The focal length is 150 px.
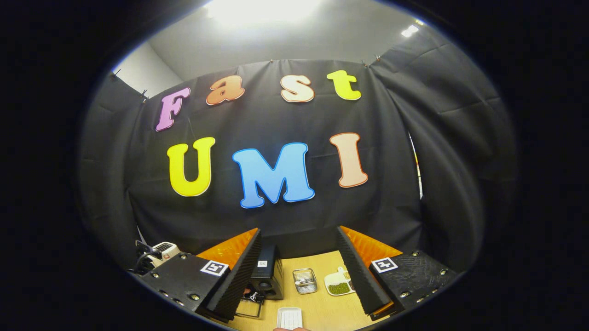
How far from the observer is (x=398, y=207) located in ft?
2.125

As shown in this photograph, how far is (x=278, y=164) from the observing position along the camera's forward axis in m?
0.655

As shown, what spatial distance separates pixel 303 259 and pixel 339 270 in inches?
7.98

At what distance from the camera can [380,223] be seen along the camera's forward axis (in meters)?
0.673

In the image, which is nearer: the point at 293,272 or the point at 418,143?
the point at 293,272

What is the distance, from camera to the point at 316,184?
671 millimetres

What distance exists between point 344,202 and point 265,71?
962 millimetres

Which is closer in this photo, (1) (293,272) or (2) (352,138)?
(1) (293,272)

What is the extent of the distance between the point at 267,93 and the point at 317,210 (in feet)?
2.387

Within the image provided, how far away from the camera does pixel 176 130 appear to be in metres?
0.587

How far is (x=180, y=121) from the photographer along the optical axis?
595mm

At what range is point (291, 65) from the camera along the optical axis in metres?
0.723

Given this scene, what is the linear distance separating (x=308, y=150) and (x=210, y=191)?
0.518 meters

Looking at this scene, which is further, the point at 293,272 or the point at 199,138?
the point at 199,138

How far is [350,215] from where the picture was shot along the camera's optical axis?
2.212 ft

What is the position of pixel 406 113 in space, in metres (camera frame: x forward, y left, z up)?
(0.633, -0.659, 0.377)

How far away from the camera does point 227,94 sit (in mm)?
641

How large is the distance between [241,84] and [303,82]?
1.171ft

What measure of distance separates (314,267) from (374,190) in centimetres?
54.0

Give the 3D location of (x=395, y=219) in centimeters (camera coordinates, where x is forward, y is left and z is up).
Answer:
(64.2, -55.8, -32.1)

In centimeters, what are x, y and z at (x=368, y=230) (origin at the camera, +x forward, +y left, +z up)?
(68.1, -40.5, -38.9)
